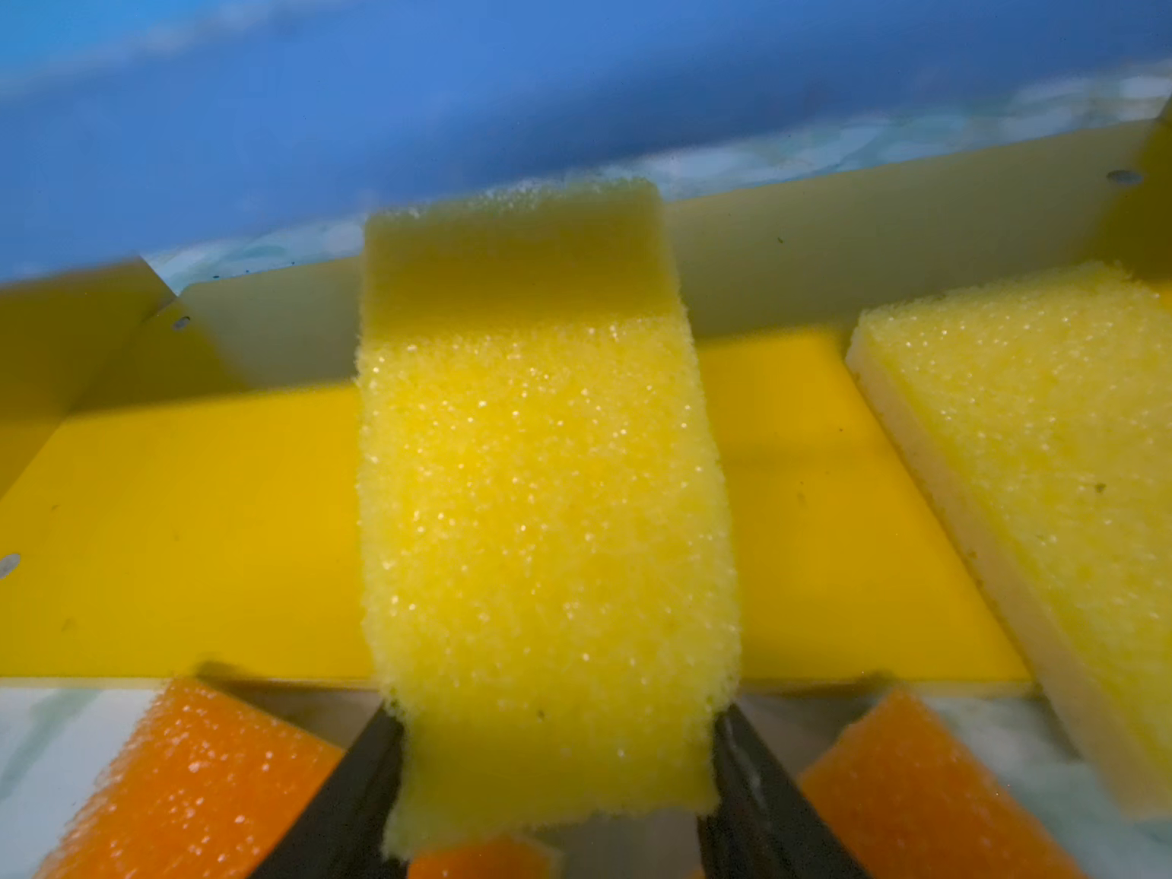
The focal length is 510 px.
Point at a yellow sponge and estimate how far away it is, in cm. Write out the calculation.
Location: (554, 591)
Opposite edges: (362, 533), (725, 498)
Size in pixels = sqrt((725 - 362)^2 + (533 - 498)^2) = 365 px
Real size: about 6.6 cm
Depth = focal length * real size / size in pixels = 510 * 6.6 / 365 = 9.2 cm
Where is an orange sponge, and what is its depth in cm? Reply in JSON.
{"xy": [924, 817], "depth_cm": 9.4}
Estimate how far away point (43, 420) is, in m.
0.240
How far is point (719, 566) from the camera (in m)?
0.088
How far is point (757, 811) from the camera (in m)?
0.063
